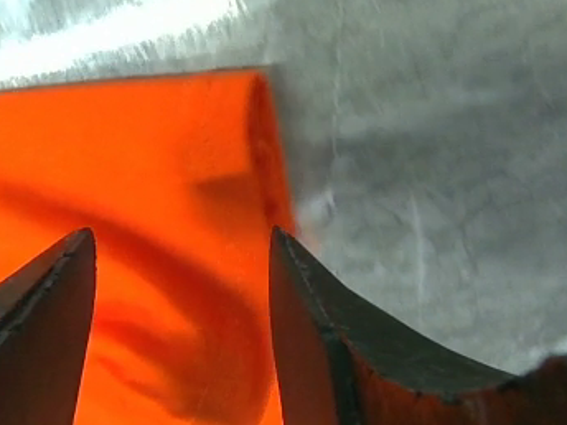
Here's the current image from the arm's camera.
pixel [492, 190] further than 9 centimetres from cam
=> Yes.
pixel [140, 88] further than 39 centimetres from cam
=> No.
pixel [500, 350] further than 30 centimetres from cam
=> No.
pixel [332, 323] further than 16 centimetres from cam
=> No.
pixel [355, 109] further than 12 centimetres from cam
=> Yes.
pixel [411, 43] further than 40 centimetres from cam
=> No.
